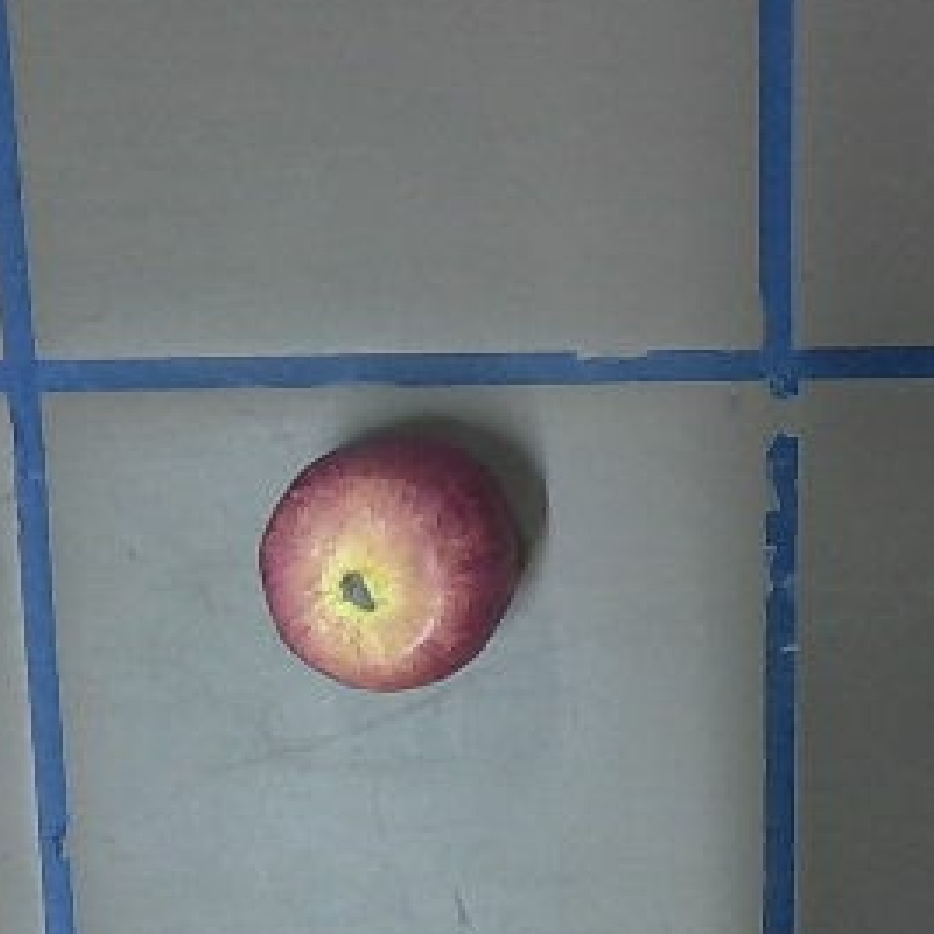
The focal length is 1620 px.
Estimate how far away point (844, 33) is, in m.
0.487
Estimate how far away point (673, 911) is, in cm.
53.9
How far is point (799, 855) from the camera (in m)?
0.534
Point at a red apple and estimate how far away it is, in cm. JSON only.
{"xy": [390, 547], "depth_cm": 45.7}
